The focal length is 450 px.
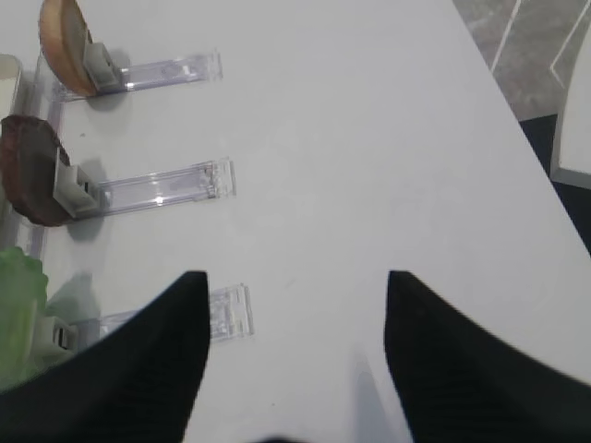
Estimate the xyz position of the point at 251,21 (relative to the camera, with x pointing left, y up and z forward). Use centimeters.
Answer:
(5.3, 21.2, 51.7)

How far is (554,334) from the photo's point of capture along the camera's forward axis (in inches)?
12.82

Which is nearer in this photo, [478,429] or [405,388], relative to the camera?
[478,429]

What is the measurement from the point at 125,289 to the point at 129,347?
301 mm

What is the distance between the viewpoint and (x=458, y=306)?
1.113 feet

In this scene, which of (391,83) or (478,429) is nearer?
(478,429)

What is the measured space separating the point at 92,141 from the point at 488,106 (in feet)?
1.249

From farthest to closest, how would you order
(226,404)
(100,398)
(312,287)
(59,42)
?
1. (59,42)
2. (312,287)
3. (226,404)
4. (100,398)

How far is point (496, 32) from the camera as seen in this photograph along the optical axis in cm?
164.9

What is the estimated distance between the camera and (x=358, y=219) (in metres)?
0.381

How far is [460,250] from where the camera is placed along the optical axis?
1.188 feet

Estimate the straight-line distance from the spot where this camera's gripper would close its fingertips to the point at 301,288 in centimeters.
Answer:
23.3

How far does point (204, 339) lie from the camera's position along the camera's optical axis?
116 millimetres

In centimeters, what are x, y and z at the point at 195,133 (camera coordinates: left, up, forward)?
(10.0, 7.1, 43.8)

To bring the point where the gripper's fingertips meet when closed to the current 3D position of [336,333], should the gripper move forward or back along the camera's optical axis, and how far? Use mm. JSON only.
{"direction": "forward", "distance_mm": 210}

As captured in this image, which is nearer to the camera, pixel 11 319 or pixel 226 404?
pixel 11 319

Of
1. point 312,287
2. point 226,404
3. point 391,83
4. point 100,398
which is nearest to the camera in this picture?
point 100,398

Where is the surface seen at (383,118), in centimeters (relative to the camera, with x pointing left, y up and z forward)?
(-8.2, 8.5, 43.4)

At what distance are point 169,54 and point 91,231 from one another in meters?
0.219

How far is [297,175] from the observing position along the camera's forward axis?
0.407 meters

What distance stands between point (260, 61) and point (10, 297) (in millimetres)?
323

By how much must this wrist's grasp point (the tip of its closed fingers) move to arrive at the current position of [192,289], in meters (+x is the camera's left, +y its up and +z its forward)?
(0.024, 0.006, -0.018)

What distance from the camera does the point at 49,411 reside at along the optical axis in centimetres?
5.9

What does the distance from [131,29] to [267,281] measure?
0.353m

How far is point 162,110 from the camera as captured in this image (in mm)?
456

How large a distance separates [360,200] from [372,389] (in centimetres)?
15.2

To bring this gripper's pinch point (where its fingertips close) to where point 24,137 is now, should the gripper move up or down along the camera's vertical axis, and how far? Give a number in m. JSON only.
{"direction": "up", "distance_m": 0.075}
